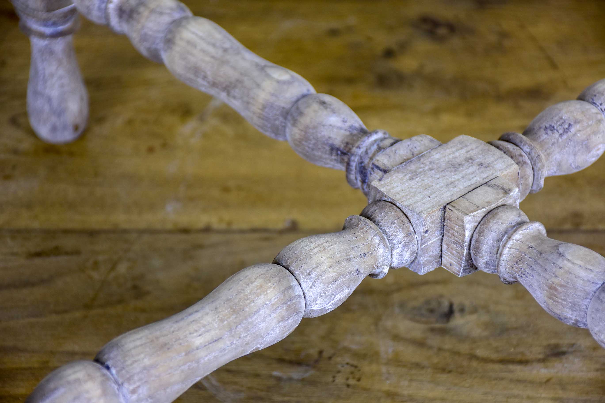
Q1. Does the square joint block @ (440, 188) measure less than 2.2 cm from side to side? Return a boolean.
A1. False

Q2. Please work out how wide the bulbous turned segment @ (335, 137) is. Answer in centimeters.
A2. 3.0 cm

